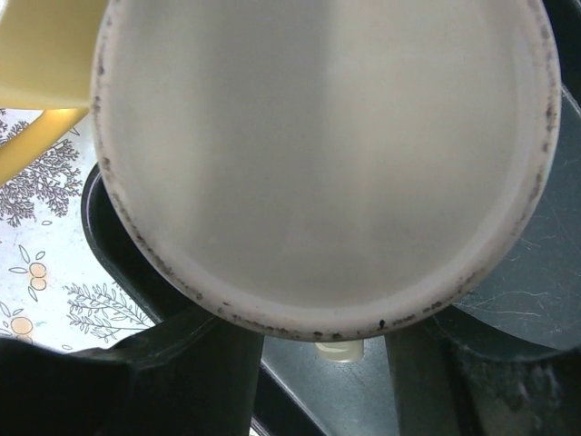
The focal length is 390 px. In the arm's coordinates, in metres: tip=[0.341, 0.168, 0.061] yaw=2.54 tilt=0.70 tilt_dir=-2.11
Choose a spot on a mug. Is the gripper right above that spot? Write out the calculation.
Mug: at (14, 54)
Where the gripper would land: (329, 238)
Gap right in the picture ≈ -0.082 m
Gap up in the picture ≈ 0.072 m
Picture right, in the arm's axes = (cos(yaw), sin(yaw)) = (cos(2.54), sin(2.54)) = (-0.824, 0.566)
Picture up, in the arm's axes = (-sin(yaw), cos(yaw)) = (-0.566, -0.824)
Move = gap right × picture right + gap up × picture up = -0.082 × (-0.824, 0.566) + 0.072 × (-0.566, -0.824) = (0.027, -0.106) m
New position = tip + move = (0.341, 0.168) + (0.027, -0.106) = (0.368, 0.062) m
Distance to move = √(0.027² + (-0.106)²) = 0.109 m
Lined up (within 0.02 m)? 0.109 ≥ 0.02, so no
